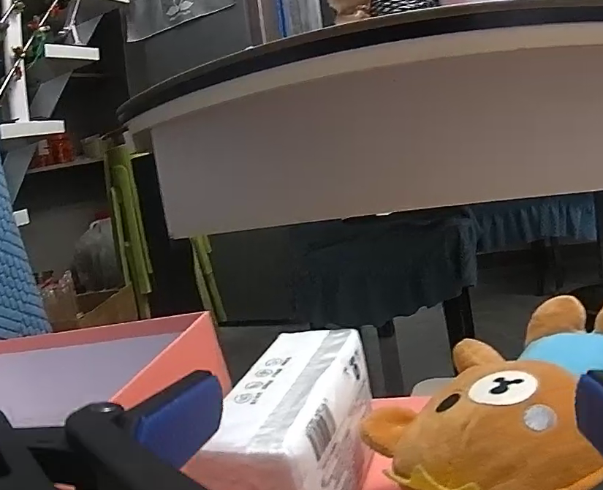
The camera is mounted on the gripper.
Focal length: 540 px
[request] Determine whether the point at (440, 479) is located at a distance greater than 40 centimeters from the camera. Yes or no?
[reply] No
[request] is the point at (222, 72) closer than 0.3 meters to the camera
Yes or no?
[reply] No
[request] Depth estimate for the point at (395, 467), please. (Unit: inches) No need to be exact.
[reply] It's roughly 10 inches from the lens.
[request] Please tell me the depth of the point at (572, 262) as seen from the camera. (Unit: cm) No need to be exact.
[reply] 184 centimeters, roughly.
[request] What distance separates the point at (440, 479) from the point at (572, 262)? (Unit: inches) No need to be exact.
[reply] Around 74 inches, point to point.
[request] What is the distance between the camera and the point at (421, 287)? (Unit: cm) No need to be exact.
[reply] Around 121 centimeters.
